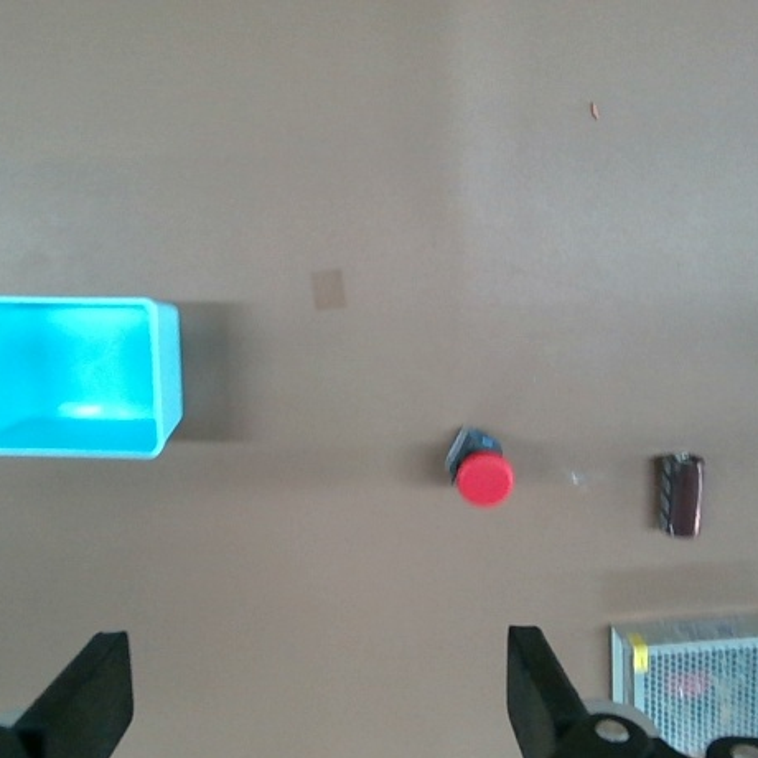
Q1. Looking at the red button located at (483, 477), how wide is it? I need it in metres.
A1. 0.04 metres.

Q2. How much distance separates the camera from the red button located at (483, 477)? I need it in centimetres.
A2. 44 centimetres.

